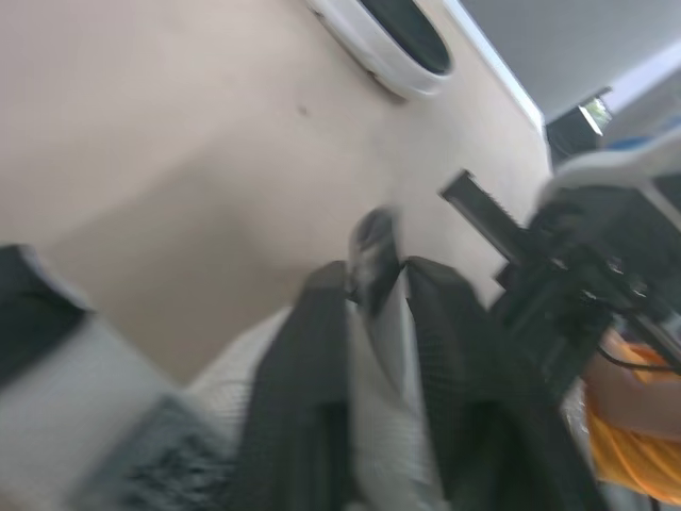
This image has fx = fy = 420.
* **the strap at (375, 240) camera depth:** 93 mm
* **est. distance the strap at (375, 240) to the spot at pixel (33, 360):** 70 mm
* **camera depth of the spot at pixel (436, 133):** 271 mm
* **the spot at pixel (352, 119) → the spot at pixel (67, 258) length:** 148 mm
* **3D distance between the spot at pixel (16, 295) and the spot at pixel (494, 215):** 136 mm
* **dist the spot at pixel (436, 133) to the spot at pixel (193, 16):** 164 mm
